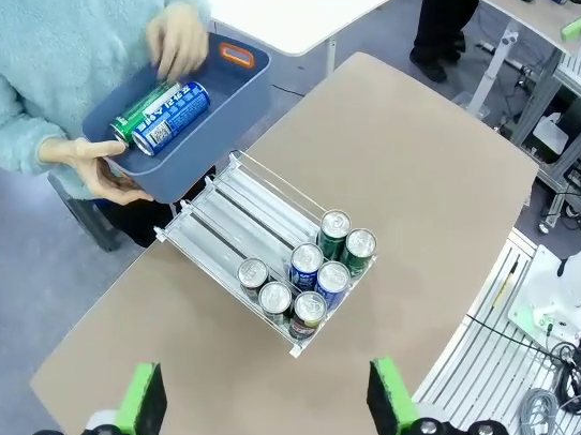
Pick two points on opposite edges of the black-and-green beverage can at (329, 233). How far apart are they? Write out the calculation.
Physical span: about 4.2 cm
Edge pixels: (320, 230), (344, 238)
Span in the image = sqrt((344 - 320)^2 + (238 - 230)^2) = 25 px
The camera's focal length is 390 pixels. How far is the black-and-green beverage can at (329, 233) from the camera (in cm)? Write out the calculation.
Depth = focal length * physical span / span in the image = 390 * 4.2 / 25 = 65.5 cm
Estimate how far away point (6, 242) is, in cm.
179.7
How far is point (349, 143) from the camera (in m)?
0.855
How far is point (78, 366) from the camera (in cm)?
69.6
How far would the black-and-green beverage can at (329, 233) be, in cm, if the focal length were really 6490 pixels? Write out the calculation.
Depth = focal length * physical span / span in the image = 6490 * 4.2 / 25 = 1090.3 cm
